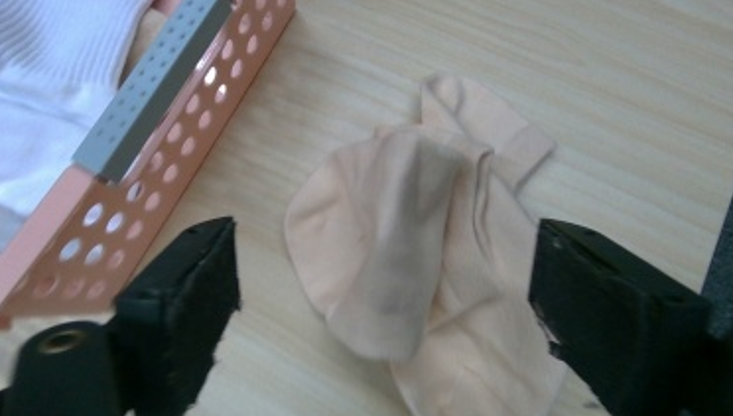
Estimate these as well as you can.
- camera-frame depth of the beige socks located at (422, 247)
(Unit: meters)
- It's about 0.193 meters away.
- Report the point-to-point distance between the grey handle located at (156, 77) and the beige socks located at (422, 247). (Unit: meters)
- About 0.124 meters apart.
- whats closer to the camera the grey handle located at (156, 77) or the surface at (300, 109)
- Pretty sure it's the grey handle located at (156, 77).
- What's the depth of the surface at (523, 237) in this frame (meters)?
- Maybe 0.207 meters.
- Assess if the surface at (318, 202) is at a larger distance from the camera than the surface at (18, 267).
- yes
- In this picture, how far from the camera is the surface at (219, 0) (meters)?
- About 0.147 meters.
